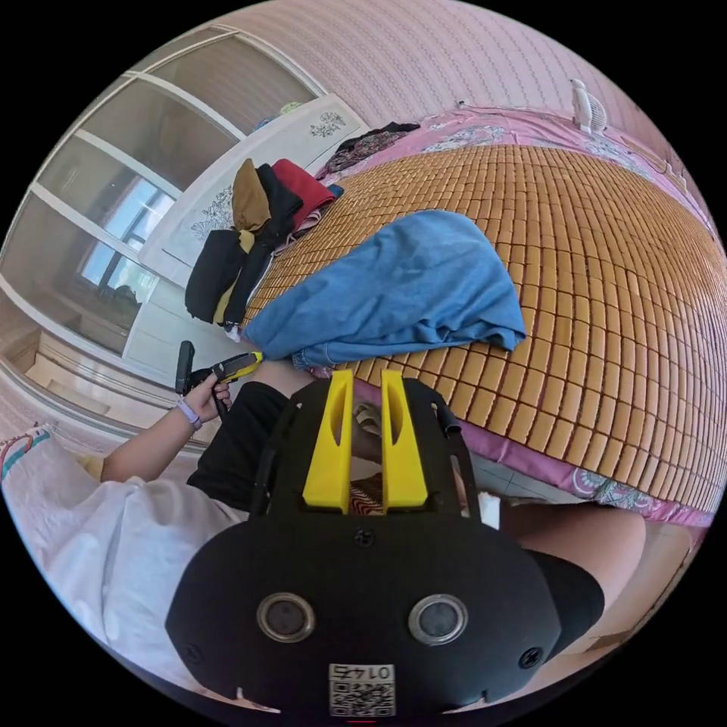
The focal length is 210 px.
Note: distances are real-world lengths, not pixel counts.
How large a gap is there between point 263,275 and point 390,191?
561 millimetres

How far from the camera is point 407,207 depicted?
43.5 cm

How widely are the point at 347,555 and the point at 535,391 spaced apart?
26.4 centimetres

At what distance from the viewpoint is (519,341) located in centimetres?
22.6

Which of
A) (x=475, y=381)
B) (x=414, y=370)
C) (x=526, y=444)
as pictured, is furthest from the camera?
(x=414, y=370)

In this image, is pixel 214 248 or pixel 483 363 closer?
pixel 483 363

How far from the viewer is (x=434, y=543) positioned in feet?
0.136

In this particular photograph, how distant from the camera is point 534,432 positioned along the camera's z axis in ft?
0.638

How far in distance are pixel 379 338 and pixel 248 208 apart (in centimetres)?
74.4

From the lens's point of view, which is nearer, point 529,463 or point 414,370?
point 529,463

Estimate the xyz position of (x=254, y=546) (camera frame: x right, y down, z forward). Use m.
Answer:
(-0.029, 0.046, 0.039)

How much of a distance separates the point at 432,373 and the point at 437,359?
0.070 ft

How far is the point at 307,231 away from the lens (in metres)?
0.678

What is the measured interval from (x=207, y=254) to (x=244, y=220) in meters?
0.187

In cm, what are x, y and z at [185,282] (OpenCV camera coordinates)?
(-97.0, -47.9, 84.2)

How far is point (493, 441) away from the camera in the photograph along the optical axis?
0.753 feet

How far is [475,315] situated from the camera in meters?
0.254

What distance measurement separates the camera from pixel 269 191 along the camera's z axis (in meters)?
0.541

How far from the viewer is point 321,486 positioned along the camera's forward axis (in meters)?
0.061

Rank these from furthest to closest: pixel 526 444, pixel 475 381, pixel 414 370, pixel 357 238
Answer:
pixel 357 238, pixel 414 370, pixel 475 381, pixel 526 444

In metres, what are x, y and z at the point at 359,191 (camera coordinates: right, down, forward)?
(-0.024, -0.656, 0.618)

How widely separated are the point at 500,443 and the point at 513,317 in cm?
15.8

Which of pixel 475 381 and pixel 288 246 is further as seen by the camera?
pixel 288 246
